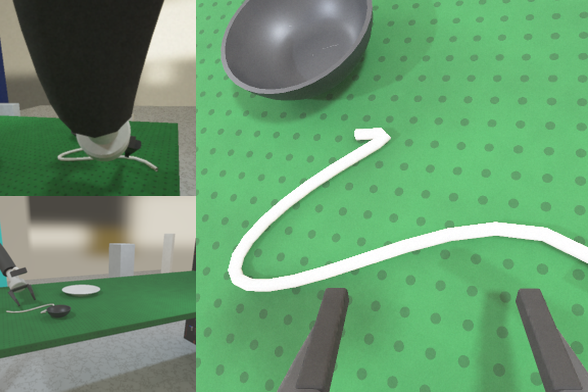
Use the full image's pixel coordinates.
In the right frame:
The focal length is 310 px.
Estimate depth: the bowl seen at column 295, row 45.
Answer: 224 millimeters
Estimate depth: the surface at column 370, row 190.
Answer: 174 millimeters
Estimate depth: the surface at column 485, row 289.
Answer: 141 millimeters
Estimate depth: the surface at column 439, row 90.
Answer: 184 millimeters
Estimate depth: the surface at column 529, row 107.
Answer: 164 millimeters
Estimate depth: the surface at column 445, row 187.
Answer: 162 millimeters
